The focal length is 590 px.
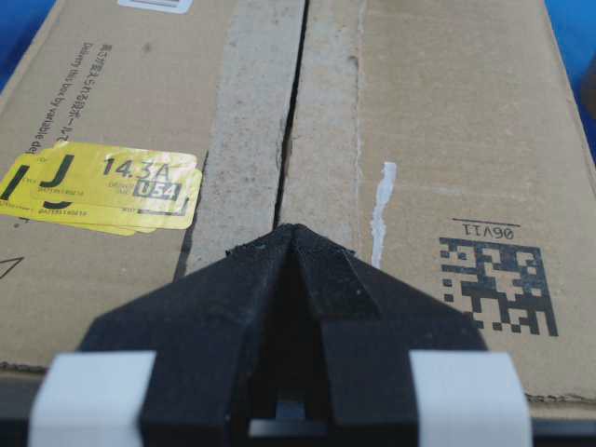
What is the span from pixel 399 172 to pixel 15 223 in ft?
0.387

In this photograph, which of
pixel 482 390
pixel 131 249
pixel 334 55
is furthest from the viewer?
pixel 334 55

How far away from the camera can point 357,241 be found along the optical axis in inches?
6.94

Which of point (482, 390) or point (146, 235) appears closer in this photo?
point (482, 390)

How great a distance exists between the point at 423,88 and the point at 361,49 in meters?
0.031

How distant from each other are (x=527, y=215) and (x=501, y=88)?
0.062 m

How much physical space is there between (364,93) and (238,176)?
63 mm

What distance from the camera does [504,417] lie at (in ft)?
0.214

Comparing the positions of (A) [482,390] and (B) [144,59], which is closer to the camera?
(A) [482,390]

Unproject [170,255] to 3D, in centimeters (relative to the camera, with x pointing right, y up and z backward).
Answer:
(-3.3, -1.0, -16.8)

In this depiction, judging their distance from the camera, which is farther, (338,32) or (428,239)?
(338,32)

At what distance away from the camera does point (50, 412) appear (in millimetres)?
64

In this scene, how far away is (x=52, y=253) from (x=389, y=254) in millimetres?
96

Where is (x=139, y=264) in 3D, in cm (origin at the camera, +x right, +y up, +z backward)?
(-4.1, -1.3, -16.5)

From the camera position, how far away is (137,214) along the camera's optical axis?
17.5 centimetres

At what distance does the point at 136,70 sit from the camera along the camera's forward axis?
0.219 meters

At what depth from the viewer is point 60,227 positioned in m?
0.171

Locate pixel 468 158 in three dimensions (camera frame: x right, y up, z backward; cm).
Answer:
(6.0, 2.0, -19.7)

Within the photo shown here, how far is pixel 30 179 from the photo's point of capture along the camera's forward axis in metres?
0.183

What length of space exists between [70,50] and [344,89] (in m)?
0.105

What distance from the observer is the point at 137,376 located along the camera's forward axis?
68 millimetres

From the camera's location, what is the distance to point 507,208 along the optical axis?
18.4cm

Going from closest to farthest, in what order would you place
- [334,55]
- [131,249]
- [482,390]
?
[482,390]
[131,249]
[334,55]
